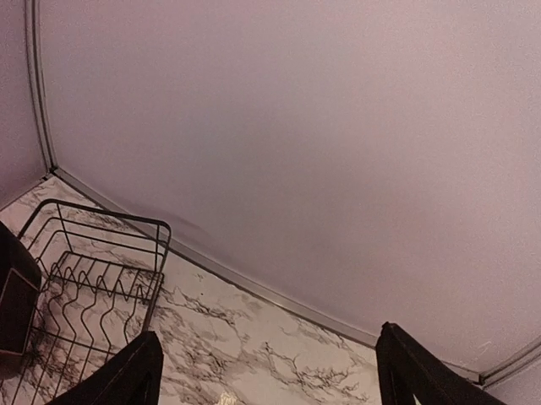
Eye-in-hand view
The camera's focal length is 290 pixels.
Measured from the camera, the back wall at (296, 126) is 34.9 centimeters away.
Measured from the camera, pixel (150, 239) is 54.3 centimeters away.
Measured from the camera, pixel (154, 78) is 39.5 centimeters away.
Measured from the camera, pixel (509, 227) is 28.2 centimeters away.
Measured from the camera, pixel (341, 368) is 41.4 centimeters away.
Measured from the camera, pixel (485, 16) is 19.0 centimeters away.
